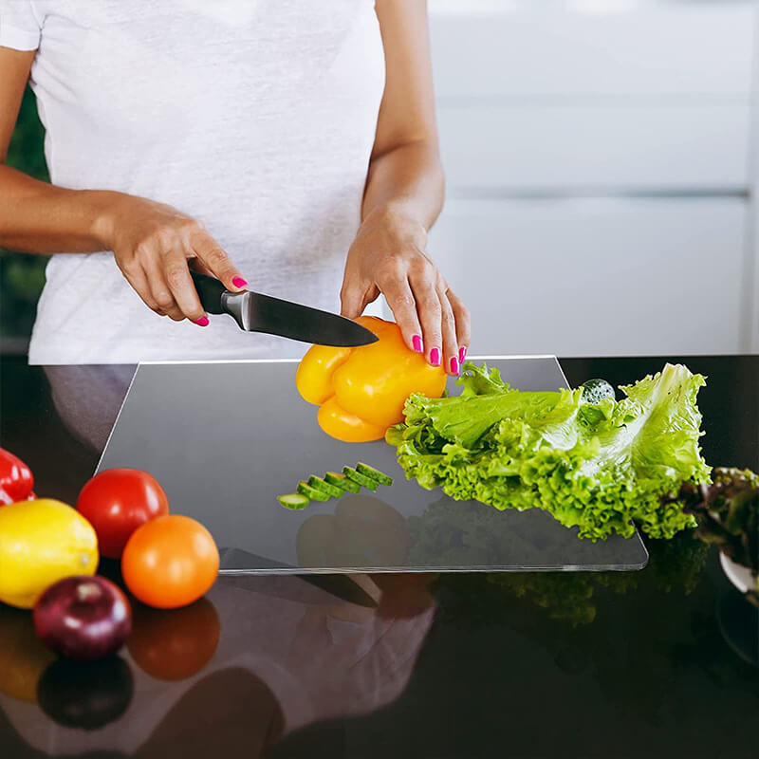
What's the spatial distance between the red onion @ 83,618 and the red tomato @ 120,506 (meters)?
The estimated distance from the red tomato @ 120,506 to the red onion @ 83,618 is 0.141 m.
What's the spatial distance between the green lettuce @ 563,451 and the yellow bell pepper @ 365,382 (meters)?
The estimated distance from the yellow bell pepper @ 365,382 to the green lettuce @ 563,451 is 0.241 m.
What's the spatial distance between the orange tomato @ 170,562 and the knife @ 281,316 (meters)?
The estimated distance from the knife @ 281,316 to the orange tomato @ 170,562 is 0.360 m.
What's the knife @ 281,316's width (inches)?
To grasp the knife @ 281,316, the gripper must open about 1.2 in.
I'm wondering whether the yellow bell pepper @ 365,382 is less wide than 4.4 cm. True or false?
false
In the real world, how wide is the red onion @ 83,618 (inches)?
Width-wise, the red onion @ 83,618 comes in at 2.5 in.
